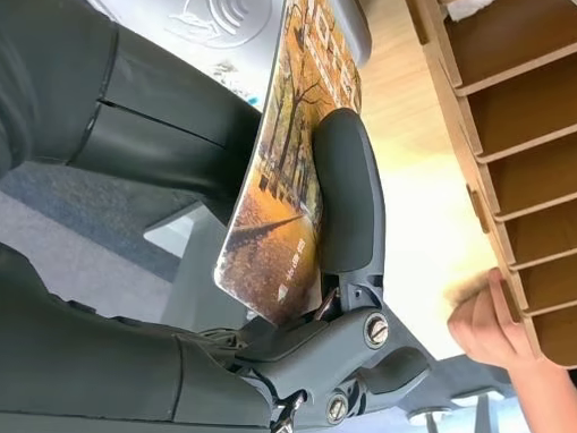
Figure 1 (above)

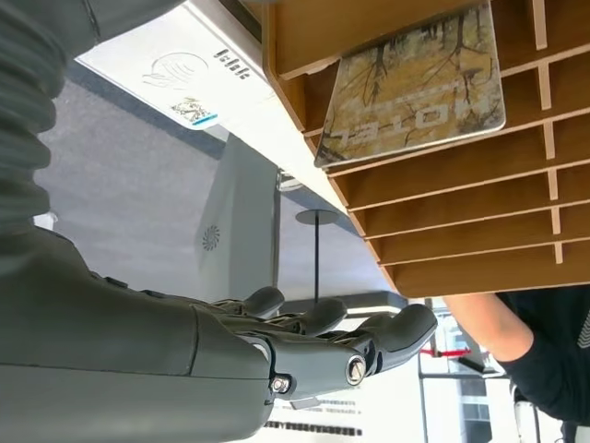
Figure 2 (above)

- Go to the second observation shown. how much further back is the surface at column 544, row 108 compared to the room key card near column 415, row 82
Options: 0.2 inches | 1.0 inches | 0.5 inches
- 1.0 inches
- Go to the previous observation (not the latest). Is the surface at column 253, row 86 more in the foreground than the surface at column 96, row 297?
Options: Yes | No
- Yes
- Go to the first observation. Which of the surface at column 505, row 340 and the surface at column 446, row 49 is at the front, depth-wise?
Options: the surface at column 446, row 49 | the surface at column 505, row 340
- the surface at column 446, row 49
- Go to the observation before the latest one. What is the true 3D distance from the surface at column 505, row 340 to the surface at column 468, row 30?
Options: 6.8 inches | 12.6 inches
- 12.6 inches
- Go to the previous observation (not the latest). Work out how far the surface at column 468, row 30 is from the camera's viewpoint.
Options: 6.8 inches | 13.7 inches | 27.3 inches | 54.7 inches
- 6.8 inches
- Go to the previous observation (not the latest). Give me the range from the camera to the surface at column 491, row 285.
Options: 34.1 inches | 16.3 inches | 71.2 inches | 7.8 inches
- 16.3 inches
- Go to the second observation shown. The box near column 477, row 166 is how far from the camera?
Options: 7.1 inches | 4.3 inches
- 7.1 inches
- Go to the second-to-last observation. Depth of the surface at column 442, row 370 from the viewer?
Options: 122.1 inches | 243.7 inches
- 122.1 inches
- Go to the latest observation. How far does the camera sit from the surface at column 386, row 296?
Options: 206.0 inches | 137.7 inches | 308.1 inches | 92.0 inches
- 206.0 inches
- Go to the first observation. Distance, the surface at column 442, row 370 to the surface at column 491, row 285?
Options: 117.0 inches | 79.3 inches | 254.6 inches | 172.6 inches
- 117.0 inches
